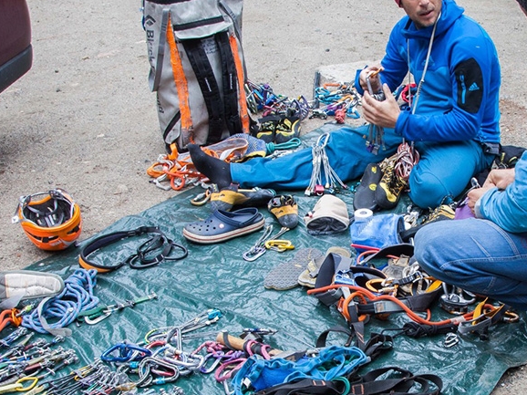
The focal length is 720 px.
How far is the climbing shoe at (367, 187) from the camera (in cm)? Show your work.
Edge pixels: (372, 163), (364, 208)
Physical size parallel to the image plane: about 29.0 cm
Size in pixels = sqrt((372 - 364)^2 + (208 - 163)^2) = 46 px
Distance = focal length * physical size / size in pixels = 720 * 29.0 / 46 = 453.9 cm
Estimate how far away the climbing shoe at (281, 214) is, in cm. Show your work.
Edge pixels: (288, 195), (288, 228)
Physical size parallel to the image plane: about 20.7 cm
Size in pixels = 228 - 195 = 33 px
Distance = focal length * physical size / size in pixels = 720 * 20.7 / 33 = 451.6 cm
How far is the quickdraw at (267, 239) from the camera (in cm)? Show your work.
Edge pixels: (273, 224), (243, 259)
Physical size parallel to the image plane: about 26.8 cm
Size in pixels = sqrt((273 - 243)^2 + (259 - 224)^2) = 46 px
Distance = focal length * physical size / size in pixels = 720 * 26.8 / 46 = 419.5 cm
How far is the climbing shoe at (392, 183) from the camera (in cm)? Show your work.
Edge pixels: (394, 160), (384, 210)
Physical size parallel to the image plane: about 31.7 cm
Size in pixels = sqrt((394 - 384)^2 + (210 - 160)^2) = 51 px
Distance = focal length * physical size / size in pixels = 720 * 31.7 / 51 = 447.5 cm
